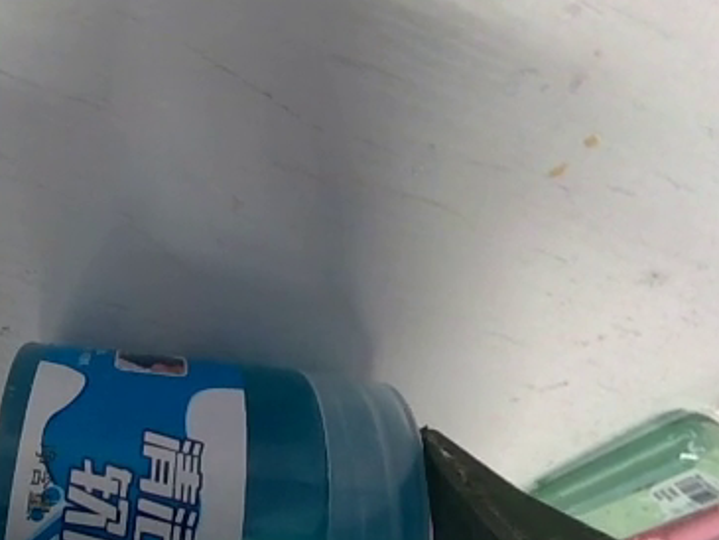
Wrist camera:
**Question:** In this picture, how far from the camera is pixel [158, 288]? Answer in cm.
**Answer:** roughly 14.7 centimeters

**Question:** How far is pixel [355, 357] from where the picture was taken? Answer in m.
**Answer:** roughly 0.165 meters

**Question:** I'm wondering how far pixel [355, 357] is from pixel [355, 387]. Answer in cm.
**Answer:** roughly 2.8 centimeters

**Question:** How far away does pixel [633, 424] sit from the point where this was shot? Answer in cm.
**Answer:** roughly 19.0 centimeters

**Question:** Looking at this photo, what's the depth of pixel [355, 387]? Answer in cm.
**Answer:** roughly 13.8 centimeters

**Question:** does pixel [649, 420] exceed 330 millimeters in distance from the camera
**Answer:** no

